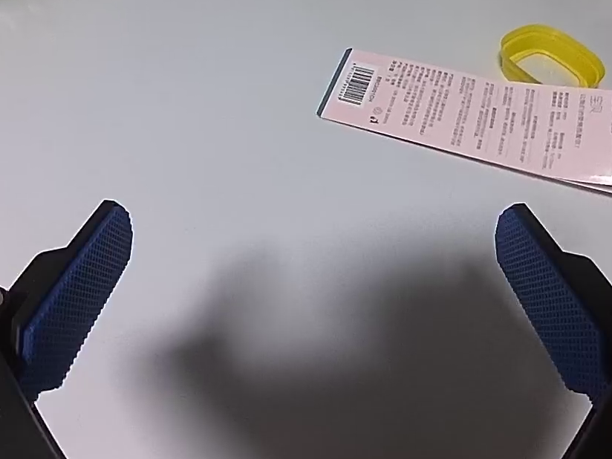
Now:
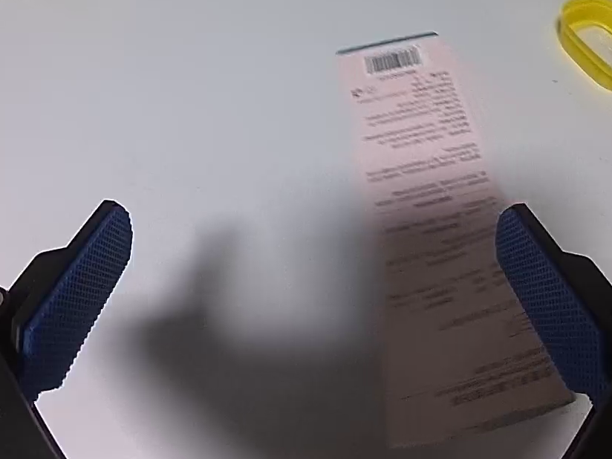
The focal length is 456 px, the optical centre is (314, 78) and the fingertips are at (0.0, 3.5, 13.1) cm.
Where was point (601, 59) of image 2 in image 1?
[542, 83]
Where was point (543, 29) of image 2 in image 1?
[488, 61]
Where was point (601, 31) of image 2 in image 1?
[543, 58]
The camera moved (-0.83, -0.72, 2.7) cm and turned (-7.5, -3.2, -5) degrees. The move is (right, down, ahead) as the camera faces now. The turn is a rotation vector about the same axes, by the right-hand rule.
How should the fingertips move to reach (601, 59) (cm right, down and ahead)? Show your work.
In image 1: (542, 83)
Lens distortion: too large to triangulate
Estimated depth ≈ 23.2 cm
Right of the camera ≈ 17.1 cm
Down from the camera ≈ -1.1 cm
From the fingertips = (right, down, depth) - fingertips = (17.1, -1.1, 23.2) - (0.0, 3.5, 13.1) = (17.1, -4.6, 10.1) cm
Between the fingers? no
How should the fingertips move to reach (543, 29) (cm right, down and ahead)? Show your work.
In image 1: (488, 61)
Lens distortion: too large to triangulate
Estimated depth ≈ 26.4 cm
Right of the camera ≈ 14.6 cm
Down from the camera ≈ -3.1 cm
From the fingertips = (right, down, depth) - fingertips = (14.6, -3.1, 26.4) - (0.0, 3.5, 13.1) = (14.6, -6.6, 13.3) cm
Between the fingers? no
